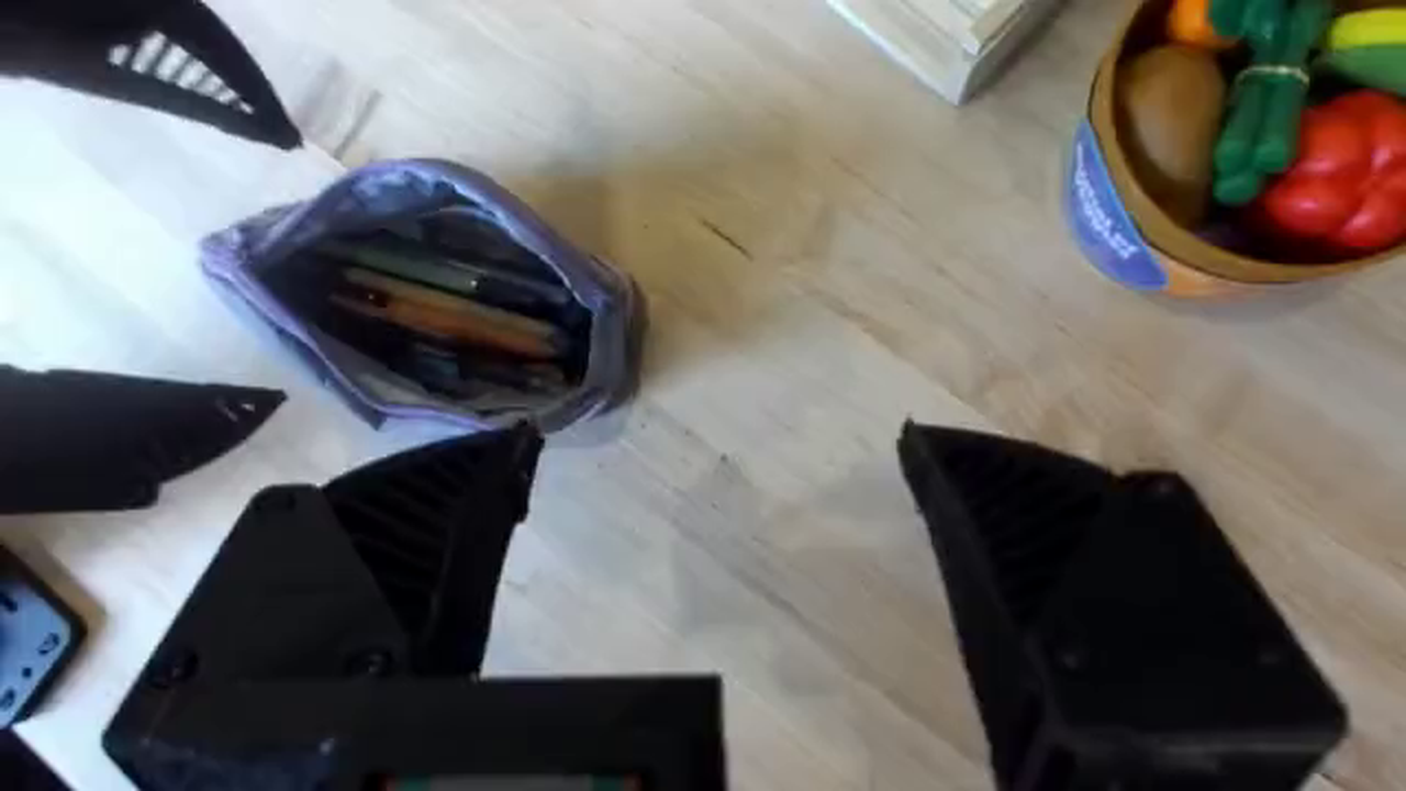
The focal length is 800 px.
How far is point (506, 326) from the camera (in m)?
0.394
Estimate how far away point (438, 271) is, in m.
0.400
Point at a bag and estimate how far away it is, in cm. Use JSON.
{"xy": [451, 317], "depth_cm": 39.3}
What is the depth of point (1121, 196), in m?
0.320
